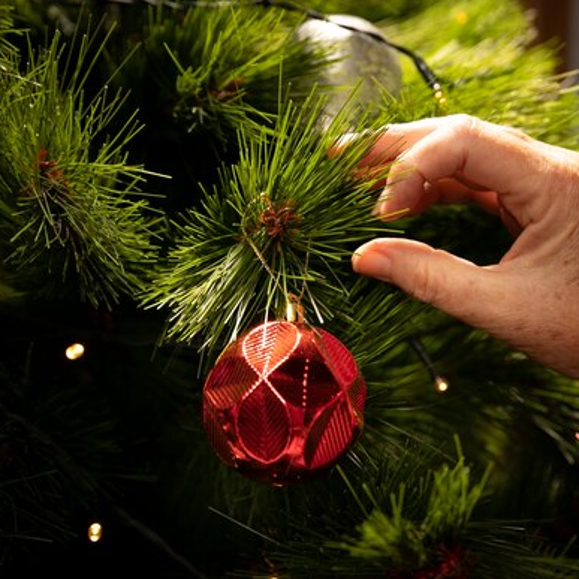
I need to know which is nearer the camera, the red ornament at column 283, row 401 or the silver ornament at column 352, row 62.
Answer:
The red ornament sits closer.
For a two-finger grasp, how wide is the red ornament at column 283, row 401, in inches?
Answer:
About 2.9 inches across.
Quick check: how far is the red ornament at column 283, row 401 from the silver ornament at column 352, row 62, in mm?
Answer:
229 millimetres or so.
